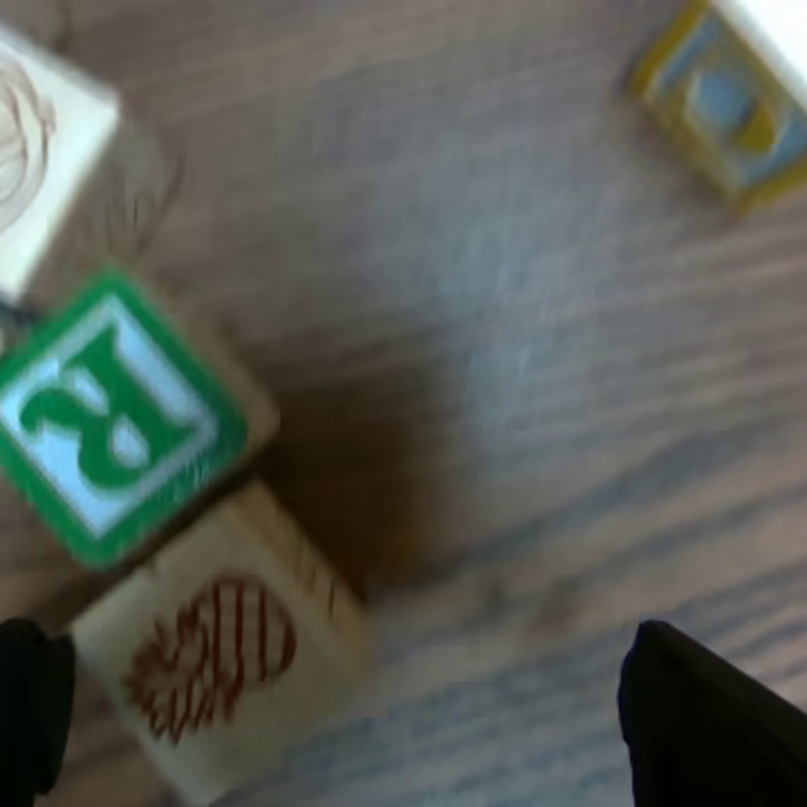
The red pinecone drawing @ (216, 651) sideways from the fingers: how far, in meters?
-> Left 0.012 meters
